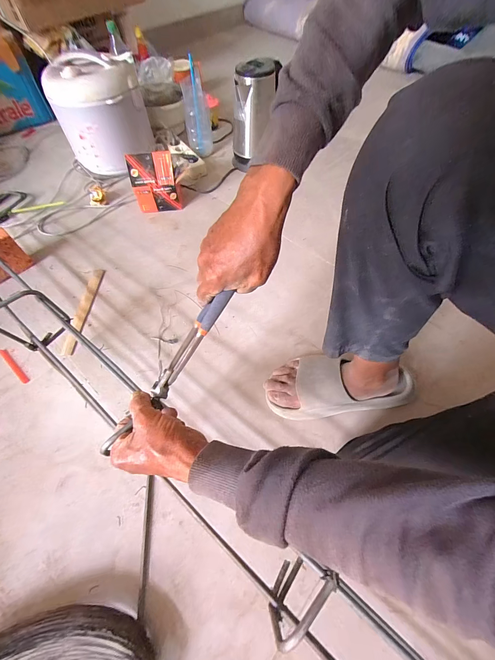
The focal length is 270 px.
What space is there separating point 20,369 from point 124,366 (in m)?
0.212

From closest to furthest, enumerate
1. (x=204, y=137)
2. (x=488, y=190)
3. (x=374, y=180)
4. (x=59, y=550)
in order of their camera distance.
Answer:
1. (x=488, y=190)
2. (x=374, y=180)
3. (x=59, y=550)
4. (x=204, y=137)

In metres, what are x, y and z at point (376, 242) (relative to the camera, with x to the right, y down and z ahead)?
(0.101, -0.069, 0.215)

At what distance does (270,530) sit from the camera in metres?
0.211

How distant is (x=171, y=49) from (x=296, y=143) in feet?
7.615

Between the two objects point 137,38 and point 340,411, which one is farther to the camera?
point 137,38

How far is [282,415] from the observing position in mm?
502

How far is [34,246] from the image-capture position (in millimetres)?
735

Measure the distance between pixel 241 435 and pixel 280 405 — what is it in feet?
0.301

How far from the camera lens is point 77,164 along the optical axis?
88.5 cm

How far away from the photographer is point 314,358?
522 millimetres

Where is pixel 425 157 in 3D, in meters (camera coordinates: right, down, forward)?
(0.103, -0.099, 0.158)

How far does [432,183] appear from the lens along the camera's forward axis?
0.157 metres

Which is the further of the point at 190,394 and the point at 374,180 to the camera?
the point at 190,394

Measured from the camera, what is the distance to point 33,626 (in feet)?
1.091

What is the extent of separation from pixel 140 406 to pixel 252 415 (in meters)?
0.260

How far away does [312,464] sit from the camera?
0.233 meters

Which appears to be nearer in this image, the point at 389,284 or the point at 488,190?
the point at 488,190

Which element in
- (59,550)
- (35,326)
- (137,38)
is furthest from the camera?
(137,38)

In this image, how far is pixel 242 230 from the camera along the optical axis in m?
0.261

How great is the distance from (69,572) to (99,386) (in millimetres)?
284

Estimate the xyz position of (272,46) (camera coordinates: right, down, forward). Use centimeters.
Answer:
(15.3, -170.2, 163.9)

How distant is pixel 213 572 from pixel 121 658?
13.0cm
